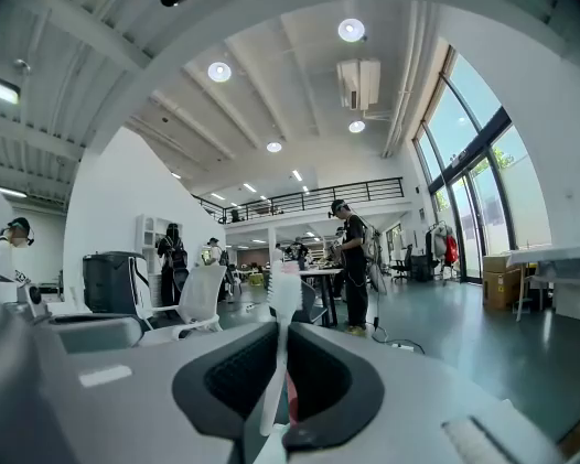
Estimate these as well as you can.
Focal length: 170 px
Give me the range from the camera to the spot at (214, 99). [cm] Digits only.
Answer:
408
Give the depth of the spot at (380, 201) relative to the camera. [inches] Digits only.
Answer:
198
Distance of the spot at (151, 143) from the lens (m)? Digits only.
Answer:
4.81
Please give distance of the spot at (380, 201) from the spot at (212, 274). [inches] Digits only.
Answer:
216
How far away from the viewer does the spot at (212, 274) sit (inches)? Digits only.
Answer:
39
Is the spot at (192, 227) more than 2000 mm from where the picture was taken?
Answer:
yes
